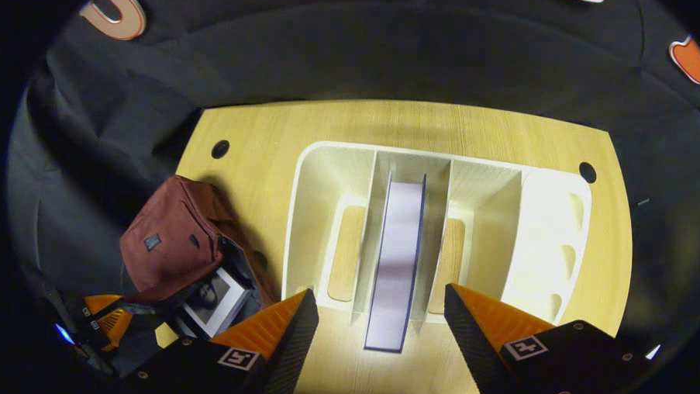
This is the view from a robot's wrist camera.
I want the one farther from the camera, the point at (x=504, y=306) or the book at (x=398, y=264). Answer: The book at (x=398, y=264).
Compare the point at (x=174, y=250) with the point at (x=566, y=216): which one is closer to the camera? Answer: The point at (x=566, y=216).
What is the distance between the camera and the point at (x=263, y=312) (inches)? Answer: 4.6 in.
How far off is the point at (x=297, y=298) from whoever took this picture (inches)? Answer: 5.3 in.
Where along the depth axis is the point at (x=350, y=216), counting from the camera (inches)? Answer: 16.8 in.
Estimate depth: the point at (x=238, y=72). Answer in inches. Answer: 14.3 in.
